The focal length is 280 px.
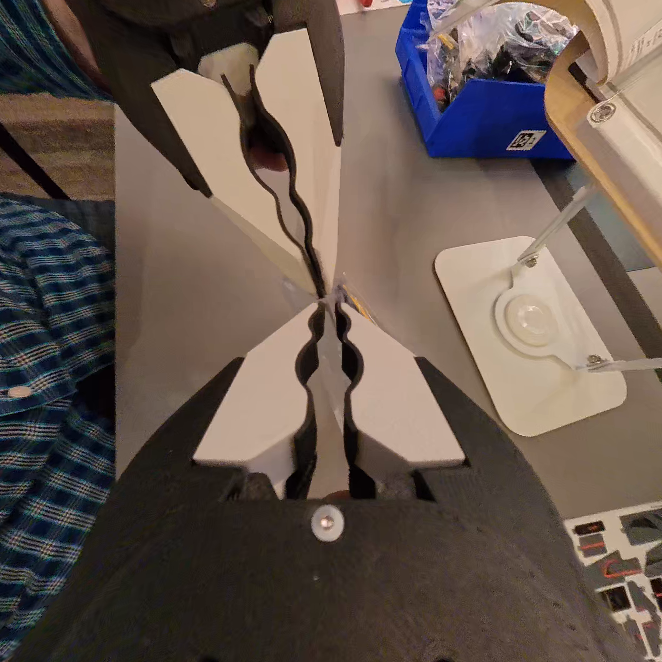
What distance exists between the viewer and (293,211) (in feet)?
1.117

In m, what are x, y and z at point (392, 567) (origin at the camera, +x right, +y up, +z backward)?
(0.010, -0.038, -0.044)

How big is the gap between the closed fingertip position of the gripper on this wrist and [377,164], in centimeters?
32.3

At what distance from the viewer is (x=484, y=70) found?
333 mm

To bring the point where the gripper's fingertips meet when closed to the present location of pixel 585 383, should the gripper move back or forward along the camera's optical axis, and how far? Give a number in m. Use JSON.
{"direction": "forward", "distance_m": 0.155}

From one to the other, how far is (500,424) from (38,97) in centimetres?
208.9

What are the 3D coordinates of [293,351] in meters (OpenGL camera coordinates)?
(-0.013, -0.007, -0.097)

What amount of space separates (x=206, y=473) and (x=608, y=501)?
0.388 metres

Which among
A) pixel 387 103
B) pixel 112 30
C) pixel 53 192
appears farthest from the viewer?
pixel 53 192

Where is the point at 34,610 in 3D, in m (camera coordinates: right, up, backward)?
(-0.217, -0.204, -0.203)

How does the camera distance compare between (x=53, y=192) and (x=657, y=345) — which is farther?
(x=53, y=192)

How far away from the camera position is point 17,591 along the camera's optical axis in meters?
0.201

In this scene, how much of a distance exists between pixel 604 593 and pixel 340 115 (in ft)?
1.366

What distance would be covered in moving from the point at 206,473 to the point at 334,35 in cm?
15.5

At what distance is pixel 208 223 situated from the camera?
0.318m

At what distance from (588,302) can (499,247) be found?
5.08 inches

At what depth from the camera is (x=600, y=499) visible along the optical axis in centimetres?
27.0

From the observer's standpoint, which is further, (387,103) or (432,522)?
(387,103)

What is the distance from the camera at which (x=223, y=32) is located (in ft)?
0.350

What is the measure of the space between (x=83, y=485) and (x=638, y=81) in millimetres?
496

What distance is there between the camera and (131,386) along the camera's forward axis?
25.0cm

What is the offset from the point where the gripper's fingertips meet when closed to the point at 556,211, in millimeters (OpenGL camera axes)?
(323, 156, -246)

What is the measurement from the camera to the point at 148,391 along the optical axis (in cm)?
25.1

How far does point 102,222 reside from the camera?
1.065ft

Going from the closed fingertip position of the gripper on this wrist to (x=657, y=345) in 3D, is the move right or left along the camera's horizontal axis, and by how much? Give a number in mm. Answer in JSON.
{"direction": "right", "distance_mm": 400}

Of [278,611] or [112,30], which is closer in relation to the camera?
[278,611]

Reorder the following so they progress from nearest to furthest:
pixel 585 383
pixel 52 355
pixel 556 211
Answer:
pixel 52 355 < pixel 585 383 < pixel 556 211
